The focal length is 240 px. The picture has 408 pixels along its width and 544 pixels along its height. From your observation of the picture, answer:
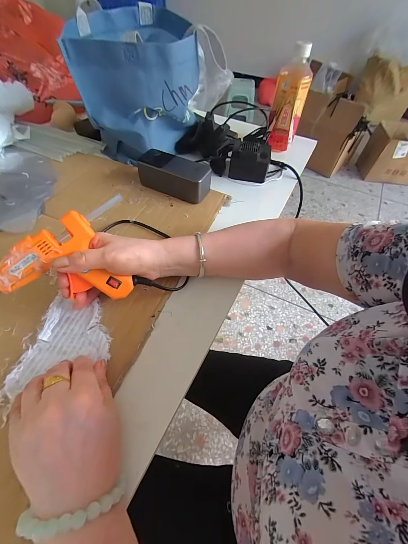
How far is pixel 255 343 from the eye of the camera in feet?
3.676

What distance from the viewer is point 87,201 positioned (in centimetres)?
44.1

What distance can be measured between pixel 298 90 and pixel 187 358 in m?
0.538

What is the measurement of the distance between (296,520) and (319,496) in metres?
0.022

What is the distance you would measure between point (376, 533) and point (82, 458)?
7.88 inches

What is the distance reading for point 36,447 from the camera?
187mm

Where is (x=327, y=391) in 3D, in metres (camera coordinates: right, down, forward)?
(0.112, 0.108, 0.219)

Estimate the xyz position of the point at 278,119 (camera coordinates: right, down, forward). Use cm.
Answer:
(16.0, -32.8, 52.1)

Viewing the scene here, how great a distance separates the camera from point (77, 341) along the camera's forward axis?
289 millimetres

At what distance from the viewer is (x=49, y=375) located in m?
0.218

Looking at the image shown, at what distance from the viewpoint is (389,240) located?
0.234 meters

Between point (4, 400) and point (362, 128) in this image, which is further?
point (362, 128)

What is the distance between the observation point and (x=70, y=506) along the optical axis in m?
0.177

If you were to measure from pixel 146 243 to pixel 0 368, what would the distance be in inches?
8.39

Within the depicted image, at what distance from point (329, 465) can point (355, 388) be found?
62 millimetres

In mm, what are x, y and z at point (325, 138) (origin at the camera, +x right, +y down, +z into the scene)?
(861, -944, 1713)

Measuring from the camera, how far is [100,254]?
0.263 meters

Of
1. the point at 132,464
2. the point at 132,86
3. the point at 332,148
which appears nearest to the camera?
the point at 132,464

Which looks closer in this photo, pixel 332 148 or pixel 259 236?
pixel 259 236

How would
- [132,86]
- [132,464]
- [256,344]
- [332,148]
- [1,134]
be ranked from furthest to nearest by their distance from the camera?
[332,148] → [256,344] → [1,134] → [132,86] → [132,464]

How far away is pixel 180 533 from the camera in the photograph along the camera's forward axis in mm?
382

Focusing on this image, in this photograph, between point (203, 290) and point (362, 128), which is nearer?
point (203, 290)

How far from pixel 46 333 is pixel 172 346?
15.0 cm
